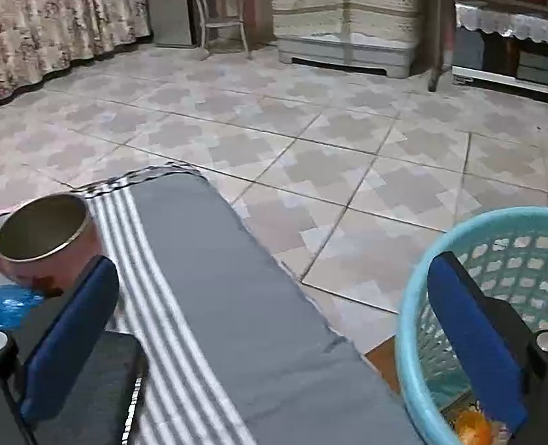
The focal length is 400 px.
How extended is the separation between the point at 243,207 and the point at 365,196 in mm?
348

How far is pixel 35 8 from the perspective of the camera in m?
1.88

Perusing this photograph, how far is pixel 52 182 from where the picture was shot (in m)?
1.29

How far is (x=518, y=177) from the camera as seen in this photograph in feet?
3.76

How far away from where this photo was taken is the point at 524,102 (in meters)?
1.57

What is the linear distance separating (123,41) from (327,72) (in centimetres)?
154.0

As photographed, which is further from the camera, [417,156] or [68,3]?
[68,3]

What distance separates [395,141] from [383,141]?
46mm

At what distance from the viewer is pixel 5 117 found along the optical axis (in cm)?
180.4

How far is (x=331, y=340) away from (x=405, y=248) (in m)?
0.78

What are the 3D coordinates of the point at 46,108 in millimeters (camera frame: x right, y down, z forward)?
(-1223, -561, 1847)

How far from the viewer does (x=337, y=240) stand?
1.02 metres

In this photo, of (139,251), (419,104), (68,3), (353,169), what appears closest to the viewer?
(139,251)

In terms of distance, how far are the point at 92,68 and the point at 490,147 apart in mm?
2340

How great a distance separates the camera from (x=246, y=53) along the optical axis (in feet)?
7.45

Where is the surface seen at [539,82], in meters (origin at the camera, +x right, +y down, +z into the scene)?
(1.274, -0.603, 1.529)

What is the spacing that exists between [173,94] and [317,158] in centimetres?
91.2

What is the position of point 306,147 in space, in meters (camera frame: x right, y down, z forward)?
(0.113, -0.256, 1.372)

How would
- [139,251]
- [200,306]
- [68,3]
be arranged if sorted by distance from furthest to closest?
[68,3], [139,251], [200,306]

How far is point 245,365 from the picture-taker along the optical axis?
0.24 metres

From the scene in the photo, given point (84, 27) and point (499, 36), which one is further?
point (84, 27)

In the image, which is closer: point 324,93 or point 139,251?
point 139,251

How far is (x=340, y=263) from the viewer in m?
0.95
